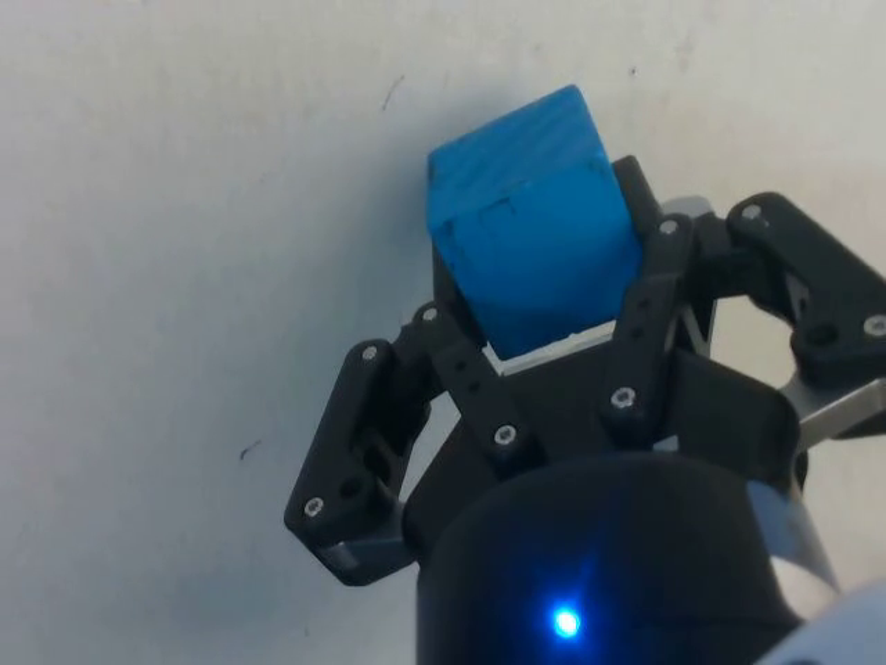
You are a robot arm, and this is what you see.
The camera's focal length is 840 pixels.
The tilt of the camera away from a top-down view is 32 degrees.
